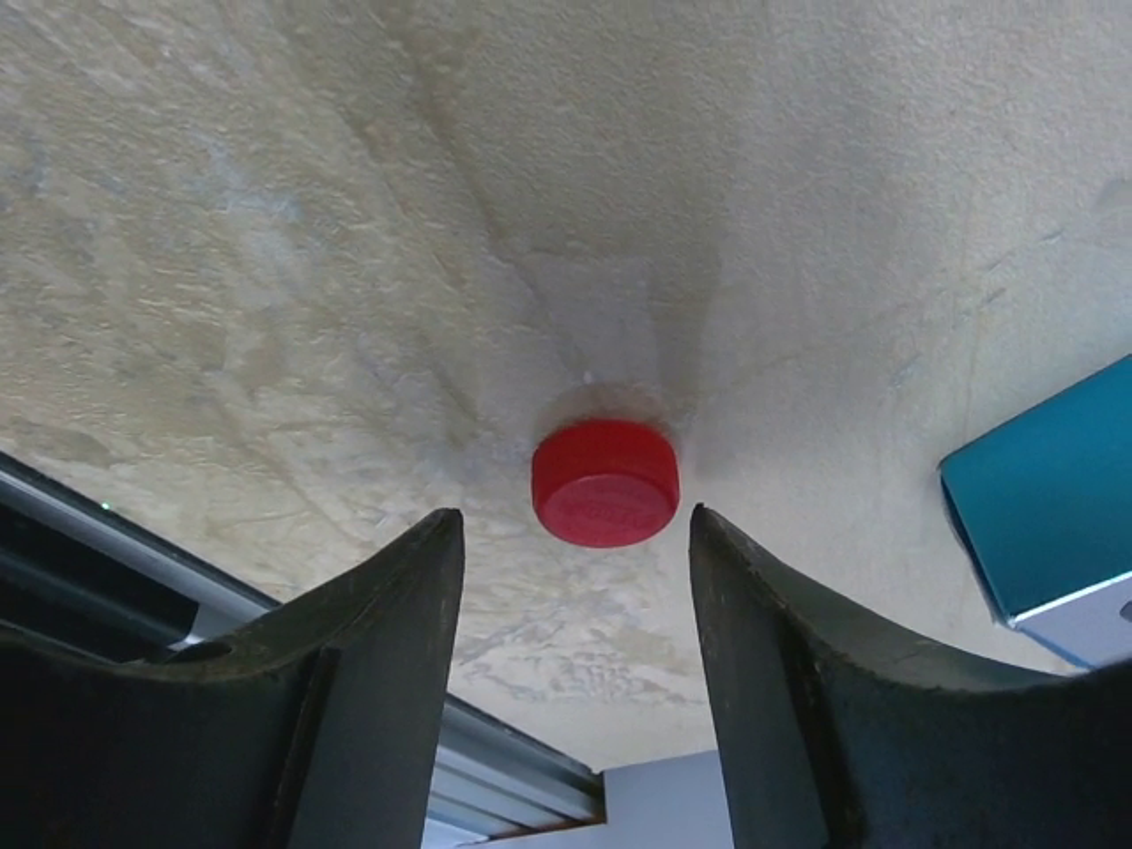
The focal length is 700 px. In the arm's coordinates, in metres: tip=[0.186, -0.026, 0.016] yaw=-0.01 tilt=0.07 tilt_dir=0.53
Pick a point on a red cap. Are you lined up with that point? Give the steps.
Red cap: pixel (604, 476)
Where the gripper would land: (573, 518)
Offset right in the picture ≈ 0.006 m
Offset up in the picture ≈ 0.014 m
Picture right, in the arm's axes = (cos(yaw), sin(yaw)) = (cos(-0.01), sin(-0.01)) = (1.000, -0.010)
Picture up, in the arm's axes = (-sin(yaw), cos(yaw)) = (0.010, 1.000)
Move = offset right × picture right + offset up × picture up = 0.006 × (1.000, -0.010) + 0.014 × (0.010, 1.000) = (0.006, 0.014) m
New position = tip + move = (0.186, -0.026) + (0.006, 0.014) = (0.192, -0.012) m
Length of the move = √(0.006² + 0.014²) = 0.015 m
Lined up (within 0.02 m)? 0.015 < 0.02, so yes
